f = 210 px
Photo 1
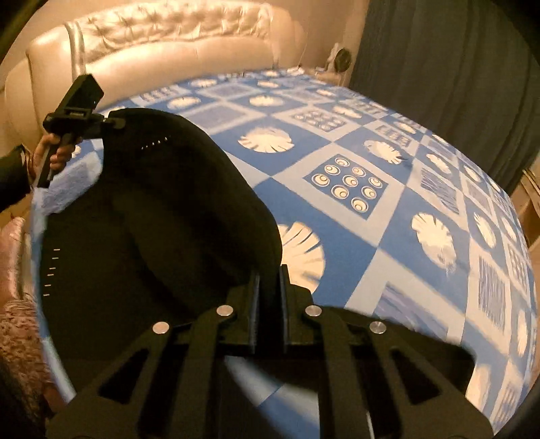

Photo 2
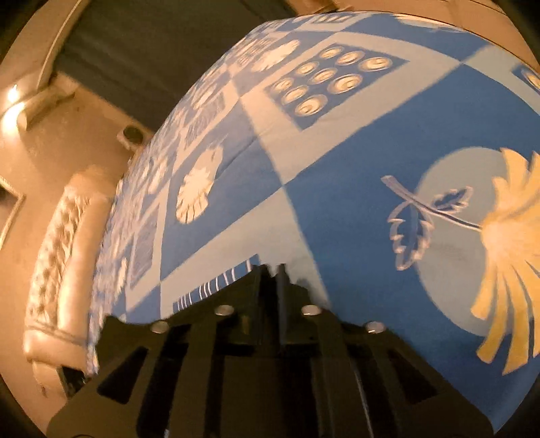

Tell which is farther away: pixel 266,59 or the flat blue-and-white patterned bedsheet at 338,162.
Pixel 266,59
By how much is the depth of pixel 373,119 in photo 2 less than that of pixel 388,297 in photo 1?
4.7 in
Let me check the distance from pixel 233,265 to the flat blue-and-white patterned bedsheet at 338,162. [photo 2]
4.4 in
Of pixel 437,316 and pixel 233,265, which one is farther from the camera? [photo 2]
Pixel 233,265
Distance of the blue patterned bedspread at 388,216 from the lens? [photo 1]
14.0 in
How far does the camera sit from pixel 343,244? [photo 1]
11.9 in
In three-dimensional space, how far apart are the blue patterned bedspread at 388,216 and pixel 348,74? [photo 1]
117.2 in
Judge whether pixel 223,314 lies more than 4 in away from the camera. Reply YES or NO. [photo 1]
NO
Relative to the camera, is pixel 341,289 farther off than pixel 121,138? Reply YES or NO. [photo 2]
NO
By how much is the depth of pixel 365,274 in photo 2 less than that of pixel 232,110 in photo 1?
20.9 in
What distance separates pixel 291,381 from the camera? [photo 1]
6.7 in
